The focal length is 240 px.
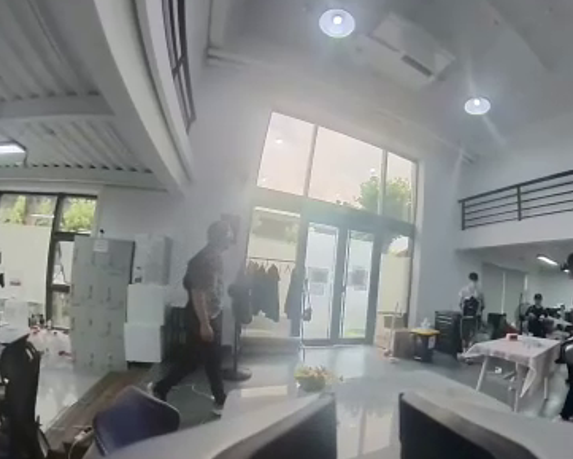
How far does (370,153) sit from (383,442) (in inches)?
215.45

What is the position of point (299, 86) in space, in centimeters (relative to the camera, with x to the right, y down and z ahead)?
(11.5, -281.4, 462.6)

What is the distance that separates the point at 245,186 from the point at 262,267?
136.8 cm

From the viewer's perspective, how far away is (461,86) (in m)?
3.688

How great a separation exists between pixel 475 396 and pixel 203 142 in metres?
4.614

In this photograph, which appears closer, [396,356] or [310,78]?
[396,356]

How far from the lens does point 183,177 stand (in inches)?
141.62

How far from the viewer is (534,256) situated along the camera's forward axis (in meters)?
3.602

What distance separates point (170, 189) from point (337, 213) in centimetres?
288.8

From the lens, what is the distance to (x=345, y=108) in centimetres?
492.1

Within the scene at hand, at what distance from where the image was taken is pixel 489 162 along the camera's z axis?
173.42 inches

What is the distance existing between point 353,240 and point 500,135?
174.61 inches

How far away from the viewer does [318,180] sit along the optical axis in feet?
15.596

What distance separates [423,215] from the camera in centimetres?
483.2

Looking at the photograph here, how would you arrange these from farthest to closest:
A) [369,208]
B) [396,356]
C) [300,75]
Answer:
[369,208]
[300,75]
[396,356]

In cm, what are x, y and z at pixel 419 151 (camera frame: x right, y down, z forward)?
(308.5, -204.2, 521.9)

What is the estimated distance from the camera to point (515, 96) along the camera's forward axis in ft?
10.312

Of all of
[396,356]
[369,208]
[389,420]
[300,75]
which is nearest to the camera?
[389,420]

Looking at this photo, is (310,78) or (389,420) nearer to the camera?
(389,420)

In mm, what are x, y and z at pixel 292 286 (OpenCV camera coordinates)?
(88, 1001, 4220)

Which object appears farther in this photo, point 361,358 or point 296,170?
point 296,170

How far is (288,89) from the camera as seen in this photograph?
4667mm

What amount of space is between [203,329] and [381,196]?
14.653ft
